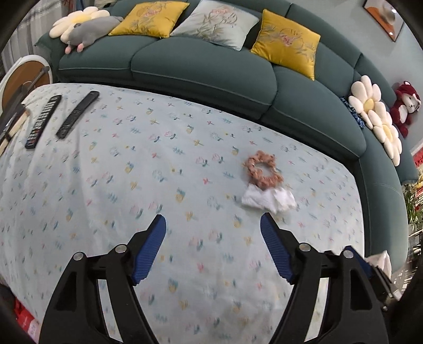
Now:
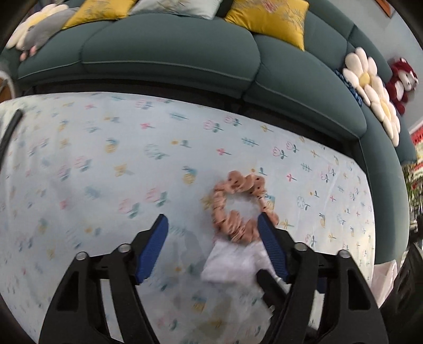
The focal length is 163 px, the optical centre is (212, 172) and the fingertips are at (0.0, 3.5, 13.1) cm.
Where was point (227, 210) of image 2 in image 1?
[256, 168]
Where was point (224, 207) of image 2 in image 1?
[254, 166]
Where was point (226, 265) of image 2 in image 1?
[255, 196]
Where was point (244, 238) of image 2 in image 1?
[265, 183]
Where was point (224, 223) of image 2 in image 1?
[254, 173]
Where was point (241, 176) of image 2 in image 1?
[263, 153]
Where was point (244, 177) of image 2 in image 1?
[265, 155]
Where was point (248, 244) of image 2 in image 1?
[266, 188]
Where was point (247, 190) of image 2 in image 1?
[266, 162]
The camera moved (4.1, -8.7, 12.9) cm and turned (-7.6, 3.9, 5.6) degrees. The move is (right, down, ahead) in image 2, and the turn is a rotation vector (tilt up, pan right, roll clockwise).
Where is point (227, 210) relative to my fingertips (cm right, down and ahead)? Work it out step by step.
In image 1: (256, 168)
Lens distortion: small
With the camera's turn undone = (256, 168) rotated by (7.6, -3.9, -5.6) degrees = (243, 143)
Disparity in y = 143 − 210 = -67 px
Pixels from centre = 143 − 172 = -29 px
Depth = (focal length × move down − pixels from centre × move ahead) / disparity = (163 × (-8.7) − (-29) × 12.9) / (-67) = (-1418.1 − (-374.1)) / (-67) = -1044 / (-67) = 15.6 cm
Right of the camera = (x − centre x) × depth / focal length = (227 − 212) × 15.6 / 163 = 1.4 cm
Down from the camera = (y − centre y) × depth / focal length = (210 − 172) × 15.6 / 163 = 3.6 cm
Offset = (right, down, depth) − fingertips = (1.4, 3.6, 15.6) − (0.0, 3.5, 13.1) = (1.4, 0.1, 2.5) cm
Between the fingers? no
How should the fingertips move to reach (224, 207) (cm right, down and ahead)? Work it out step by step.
In image 1: (254, 166)
Lens distortion: small
With the camera's turn undone = (254, 166) rotated by (7.6, -3.9, -5.6) degrees = (241, 141)
Disparity in y = 141 − 207 = -66 px
Pixels from centre = 141 − 172 = -31 px
Depth = (focal length × move down − pixels from centre × move ahead) / disparity = (163 × (-8.7) − (-31) × 12.9) / (-66) = (-1418.1 − (-399.9)) / (-66) = -1018.2 / (-66) = 15.4 cm
Right of the camera = (x − centre x) × depth / focal length = (224 − 212) × 15.4 / 163 = 1.1 cm
Down from the camera = (y − centre y) × depth / focal length = (207 − 172) × 15.4 / 163 = 3.3 cm
Offset = (right, down, depth) − fingertips = (1.1, 3.3, 15.4) − (0.0, 3.5, 13.1) = (1.1, -0.2, 2.3) cm
Between the fingers? no
